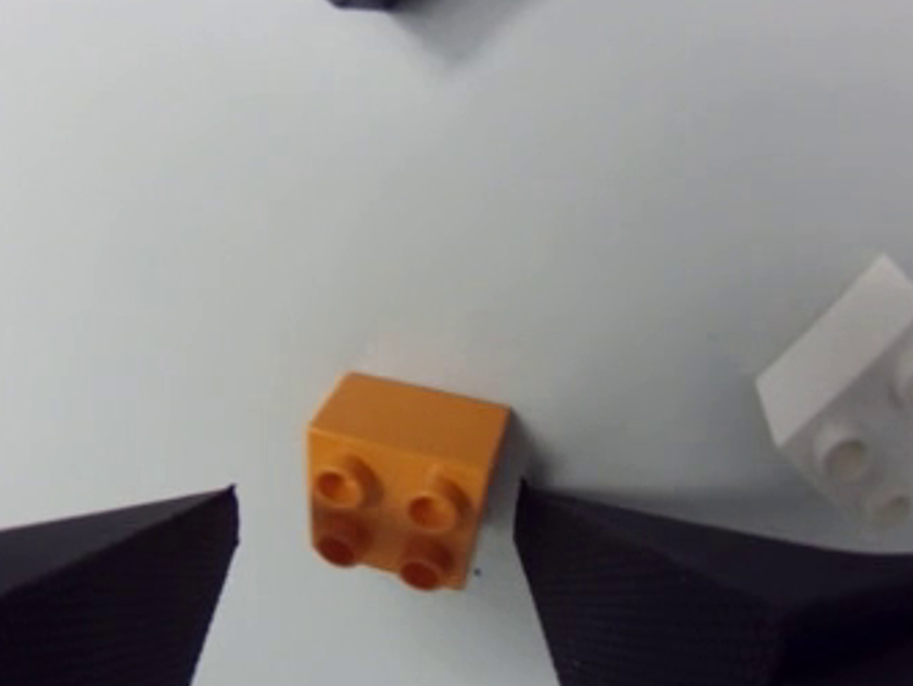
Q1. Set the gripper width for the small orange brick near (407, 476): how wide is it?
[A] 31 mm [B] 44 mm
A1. [A]

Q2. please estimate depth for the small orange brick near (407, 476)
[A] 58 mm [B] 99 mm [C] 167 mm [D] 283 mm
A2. [B]

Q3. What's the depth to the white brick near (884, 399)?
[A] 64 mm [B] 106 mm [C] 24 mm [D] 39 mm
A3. [A]

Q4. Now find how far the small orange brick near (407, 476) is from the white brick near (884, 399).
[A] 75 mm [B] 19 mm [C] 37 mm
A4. [A]

